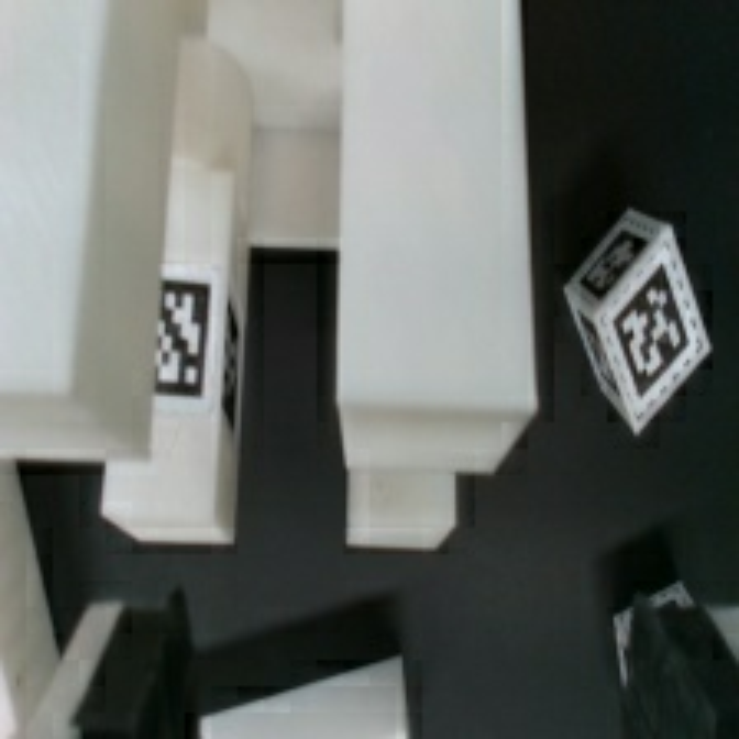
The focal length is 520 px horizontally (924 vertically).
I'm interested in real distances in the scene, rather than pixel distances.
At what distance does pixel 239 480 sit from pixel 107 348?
5.41 inches

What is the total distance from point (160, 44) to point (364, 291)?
6.3 cm

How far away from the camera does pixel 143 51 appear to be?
103mm

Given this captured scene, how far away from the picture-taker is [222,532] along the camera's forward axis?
0.506ft

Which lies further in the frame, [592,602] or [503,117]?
[592,602]

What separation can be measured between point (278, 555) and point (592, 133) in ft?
0.53

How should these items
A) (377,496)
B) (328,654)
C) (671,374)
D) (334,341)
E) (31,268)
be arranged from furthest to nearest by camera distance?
(328,654)
(334,341)
(671,374)
(377,496)
(31,268)

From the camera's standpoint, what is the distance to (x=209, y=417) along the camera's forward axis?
0.15 m

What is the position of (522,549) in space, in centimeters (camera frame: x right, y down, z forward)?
(6.5, 4.6, 22.9)

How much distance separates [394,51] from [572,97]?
13.7cm

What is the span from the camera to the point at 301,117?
193 millimetres

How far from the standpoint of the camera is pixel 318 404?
0.22m

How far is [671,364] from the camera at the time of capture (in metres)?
0.18

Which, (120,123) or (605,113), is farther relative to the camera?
(605,113)

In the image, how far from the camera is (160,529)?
149 mm

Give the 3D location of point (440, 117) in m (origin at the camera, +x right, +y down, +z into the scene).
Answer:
(0.011, -0.023, 0.086)

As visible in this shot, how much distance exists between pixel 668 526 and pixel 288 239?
17.6cm

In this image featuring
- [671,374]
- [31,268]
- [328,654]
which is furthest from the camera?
[328,654]

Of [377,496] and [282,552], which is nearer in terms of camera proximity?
[377,496]

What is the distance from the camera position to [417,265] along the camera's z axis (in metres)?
0.08

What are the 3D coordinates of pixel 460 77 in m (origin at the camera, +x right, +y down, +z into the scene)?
(0.014, -0.027, 0.087)

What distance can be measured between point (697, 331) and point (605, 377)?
0.03 metres

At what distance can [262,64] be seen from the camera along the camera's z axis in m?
0.17
